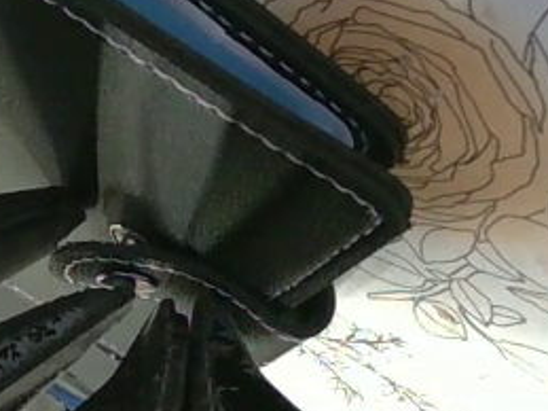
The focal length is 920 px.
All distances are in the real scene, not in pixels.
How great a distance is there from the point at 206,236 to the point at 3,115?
3.5 cm

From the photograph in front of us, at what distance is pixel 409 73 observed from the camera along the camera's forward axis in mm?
104

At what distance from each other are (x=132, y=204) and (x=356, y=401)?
0.228ft

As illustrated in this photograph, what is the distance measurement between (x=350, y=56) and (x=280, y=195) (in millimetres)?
19

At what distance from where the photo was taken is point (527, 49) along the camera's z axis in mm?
93

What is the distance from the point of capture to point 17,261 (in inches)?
5.43

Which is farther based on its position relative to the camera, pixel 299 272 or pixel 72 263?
pixel 72 263

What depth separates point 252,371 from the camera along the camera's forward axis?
109mm

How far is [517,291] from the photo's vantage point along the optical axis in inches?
4.84

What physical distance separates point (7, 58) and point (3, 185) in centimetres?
3.6

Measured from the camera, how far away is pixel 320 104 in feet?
0.35

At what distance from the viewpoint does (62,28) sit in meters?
0.11

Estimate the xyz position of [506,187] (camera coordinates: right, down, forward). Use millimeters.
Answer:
(27, -2, 109)

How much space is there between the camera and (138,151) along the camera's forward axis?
0.395ft

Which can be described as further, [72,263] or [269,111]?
[72,263]

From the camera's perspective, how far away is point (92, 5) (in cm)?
10.5

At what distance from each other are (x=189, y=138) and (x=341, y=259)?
0.080ft

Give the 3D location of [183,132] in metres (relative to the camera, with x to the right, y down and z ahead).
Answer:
(-0.011, -0.009, 0.112)

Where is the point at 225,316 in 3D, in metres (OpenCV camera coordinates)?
(-0.007, 0.016, 0.134)

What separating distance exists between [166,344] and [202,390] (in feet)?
0.06
